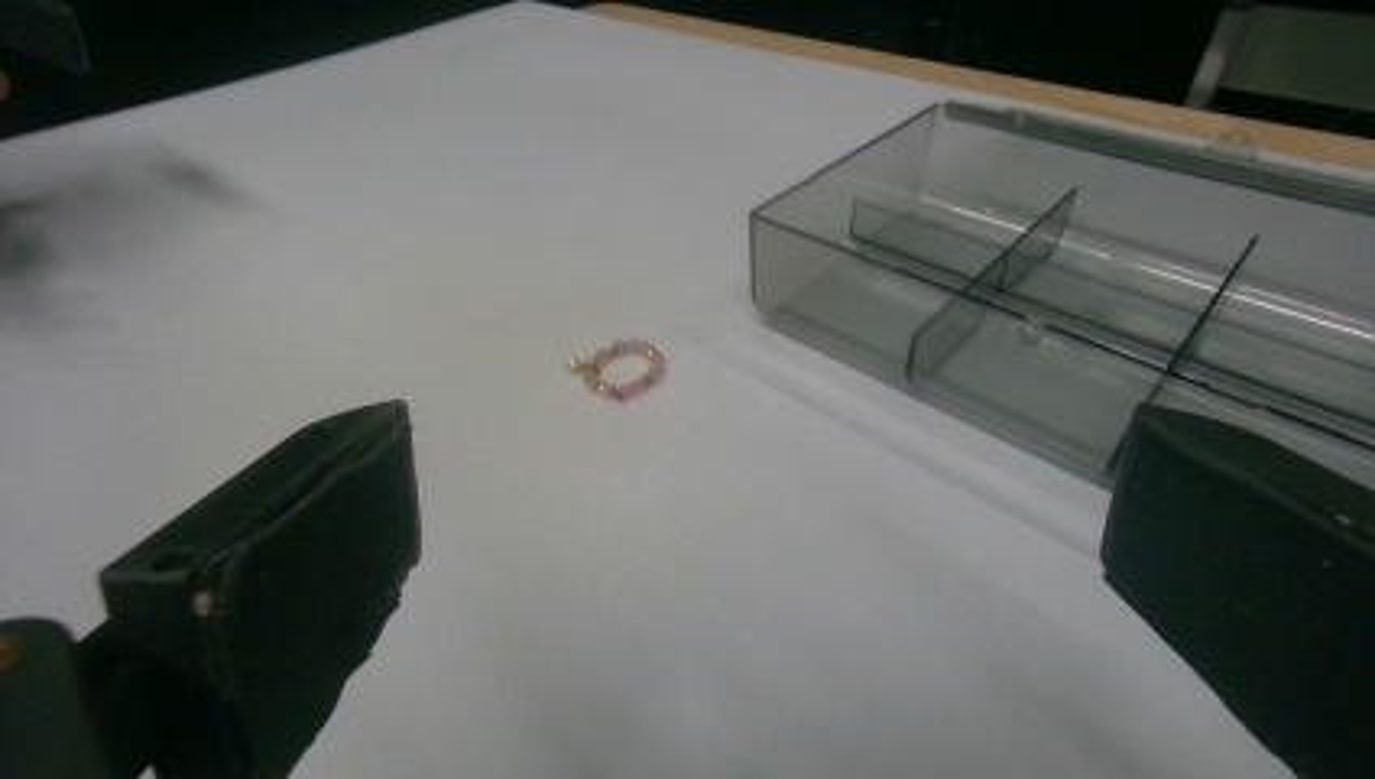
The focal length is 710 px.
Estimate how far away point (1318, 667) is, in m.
0.061
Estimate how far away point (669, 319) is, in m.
0.259
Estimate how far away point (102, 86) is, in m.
0.493
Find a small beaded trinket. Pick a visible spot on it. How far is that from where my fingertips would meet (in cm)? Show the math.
Where the fingertips would meet: pixel (742, 430), depth ≈ 11.2 cm
Small beaded trinket: pixel (627, 348), depth ≈ 24.8 cm
Forward = object depth - fingertip depth = 24.8 - 11.2 = 13.6 cm
Right of the fingertips ≈ -2.9 cm
Down from the fingertips ≈ -2.1 cm
Distance = √(forward² + right² + down²) = √(13.6² + (-2.9)² + (-2.1)²) = 14.1 cm
